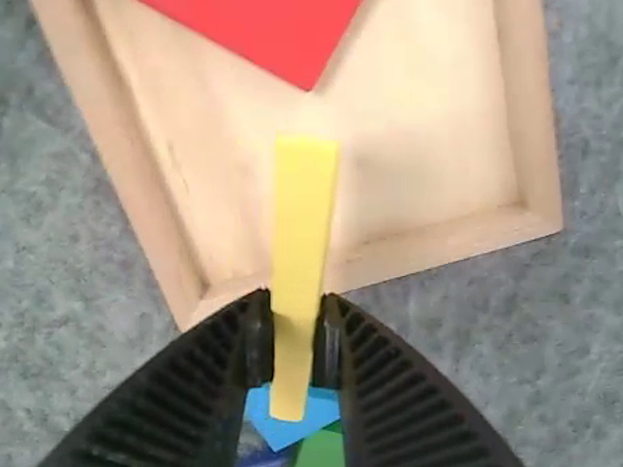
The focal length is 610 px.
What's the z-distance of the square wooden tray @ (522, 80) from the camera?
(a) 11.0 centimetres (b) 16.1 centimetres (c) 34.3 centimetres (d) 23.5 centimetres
b
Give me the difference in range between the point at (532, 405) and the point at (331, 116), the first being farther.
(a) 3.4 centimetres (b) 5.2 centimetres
b
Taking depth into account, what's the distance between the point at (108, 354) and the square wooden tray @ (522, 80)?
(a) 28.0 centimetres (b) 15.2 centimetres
b
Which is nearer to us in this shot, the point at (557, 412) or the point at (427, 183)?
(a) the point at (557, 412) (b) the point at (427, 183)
b
